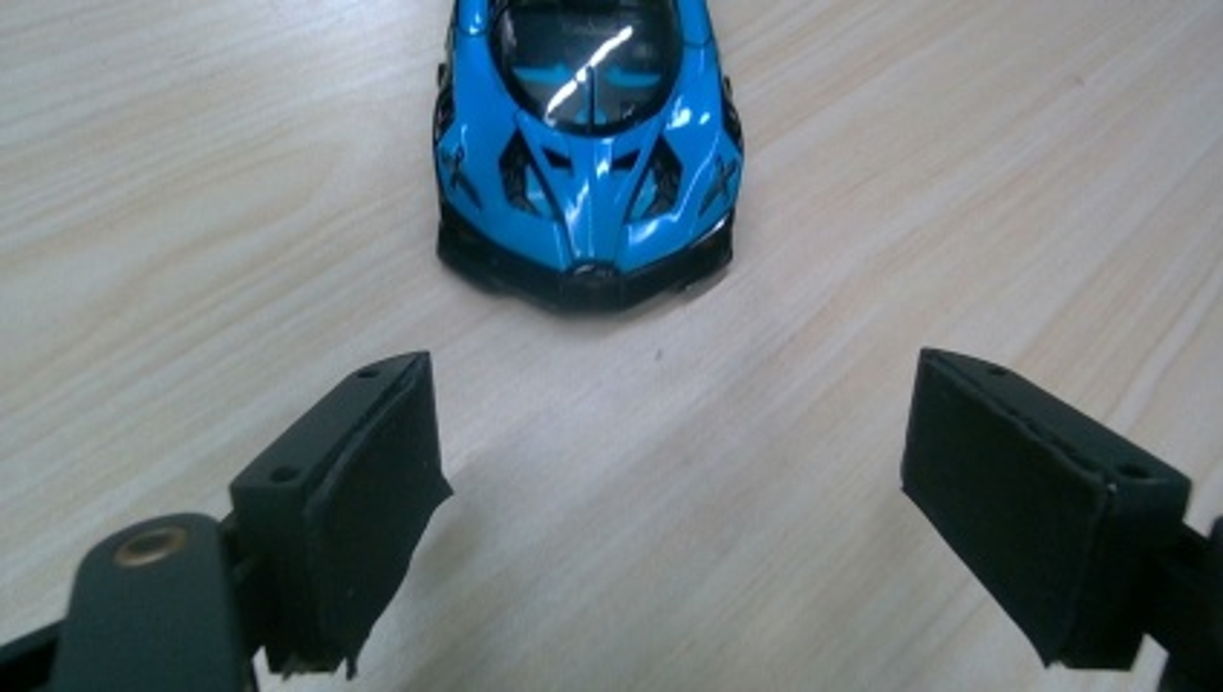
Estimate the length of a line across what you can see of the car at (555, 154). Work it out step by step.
Physical size ~ 6.6 cm
Endpoints: (434, 154), (742, 154)
Size in the image = 742 - 434 = 308 px
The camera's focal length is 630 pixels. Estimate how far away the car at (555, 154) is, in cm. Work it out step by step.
Depth = focal length * physical size / size in the image = 630 * 6.6 / 308 = 13.5 cm
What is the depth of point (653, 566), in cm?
11.7
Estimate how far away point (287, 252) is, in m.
0.14
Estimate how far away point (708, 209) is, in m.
0.13
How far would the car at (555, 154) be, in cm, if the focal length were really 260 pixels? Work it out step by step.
Depth = focal length * physical size / size in the image = 260 * 6.6 / 308 = 5.6 cm
